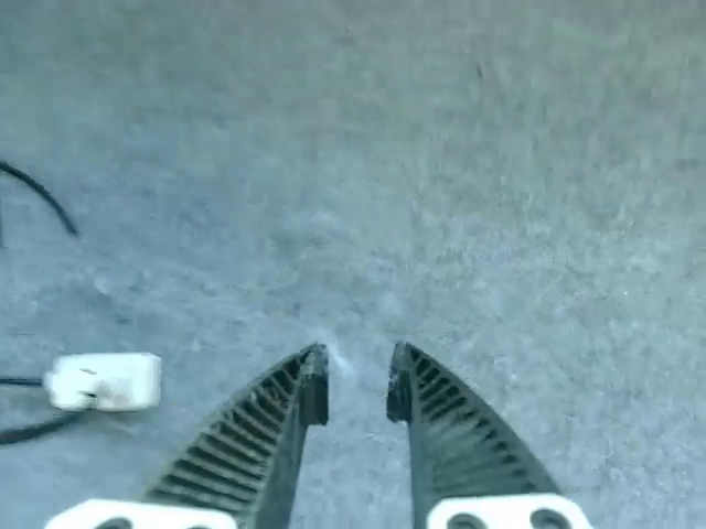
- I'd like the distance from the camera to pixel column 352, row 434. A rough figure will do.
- around 28cm
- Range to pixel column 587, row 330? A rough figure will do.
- around 28cm
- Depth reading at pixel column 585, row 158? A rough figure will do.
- around 30cm
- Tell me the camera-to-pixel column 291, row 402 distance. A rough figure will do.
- around 11cm
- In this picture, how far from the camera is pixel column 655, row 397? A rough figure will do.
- around 27cm
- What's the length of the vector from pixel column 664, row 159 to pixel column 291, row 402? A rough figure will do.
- around 29cm
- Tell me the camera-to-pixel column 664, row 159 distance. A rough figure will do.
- around 30cm
